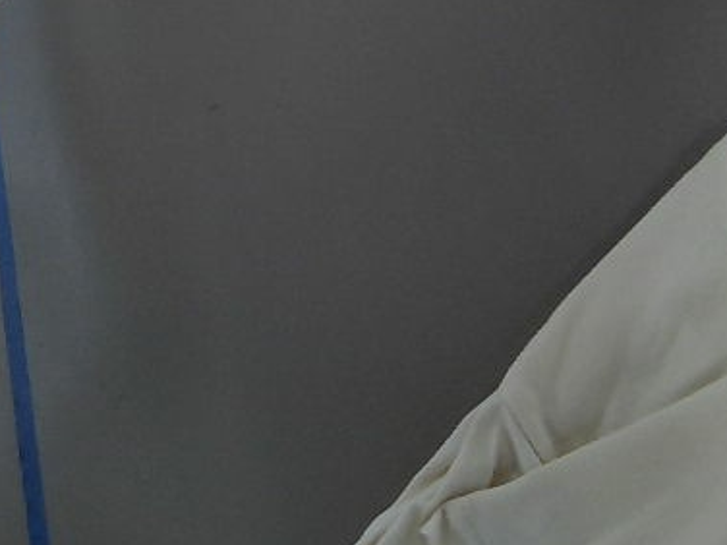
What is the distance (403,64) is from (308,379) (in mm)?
132

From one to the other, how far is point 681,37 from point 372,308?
0.15 m

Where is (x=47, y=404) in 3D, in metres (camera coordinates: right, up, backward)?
(-0.137, -0.058, -0.381)

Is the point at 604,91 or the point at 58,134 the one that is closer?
the point at 604,91

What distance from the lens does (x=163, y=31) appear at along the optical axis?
0.41 meters

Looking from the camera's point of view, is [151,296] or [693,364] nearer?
[693,364]

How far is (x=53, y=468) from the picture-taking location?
1.221 feet

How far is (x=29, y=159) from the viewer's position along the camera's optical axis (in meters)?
0.42

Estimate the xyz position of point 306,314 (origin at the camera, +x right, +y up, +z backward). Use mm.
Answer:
(-22, -16, -349)

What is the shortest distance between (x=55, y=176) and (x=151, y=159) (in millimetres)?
54

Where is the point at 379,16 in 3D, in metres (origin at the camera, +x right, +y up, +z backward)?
(0.007, 0.107, -0.371)

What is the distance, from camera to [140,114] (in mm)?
403

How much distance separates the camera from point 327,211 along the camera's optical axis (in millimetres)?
357

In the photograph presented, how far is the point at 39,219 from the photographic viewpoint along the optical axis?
40.8 centimetres

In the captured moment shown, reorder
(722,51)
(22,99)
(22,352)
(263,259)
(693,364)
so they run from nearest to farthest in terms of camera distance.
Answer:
(693,364), (722,51), (263,259), (22,352), (22,99)

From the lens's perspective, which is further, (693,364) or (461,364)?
(461,364)

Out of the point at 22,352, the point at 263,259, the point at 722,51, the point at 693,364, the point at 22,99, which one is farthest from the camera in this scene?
the point at 22,99

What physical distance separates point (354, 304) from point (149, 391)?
0.312 ft

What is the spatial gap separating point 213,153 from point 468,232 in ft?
0.40

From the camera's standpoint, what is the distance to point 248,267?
0.36m

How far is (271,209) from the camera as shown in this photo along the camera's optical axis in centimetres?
36.6

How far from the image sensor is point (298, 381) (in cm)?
34.4

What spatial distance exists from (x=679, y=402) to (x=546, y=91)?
0.403 ft
